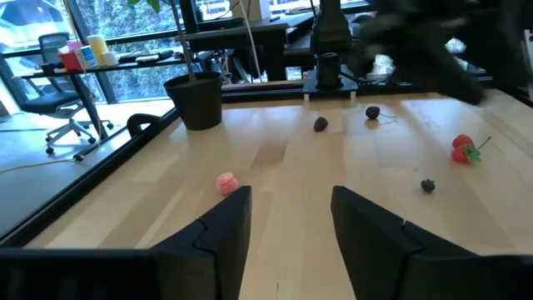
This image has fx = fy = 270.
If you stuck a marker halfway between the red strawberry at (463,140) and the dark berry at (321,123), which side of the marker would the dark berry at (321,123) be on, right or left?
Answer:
left
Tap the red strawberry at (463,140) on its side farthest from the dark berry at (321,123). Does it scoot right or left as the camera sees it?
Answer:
left
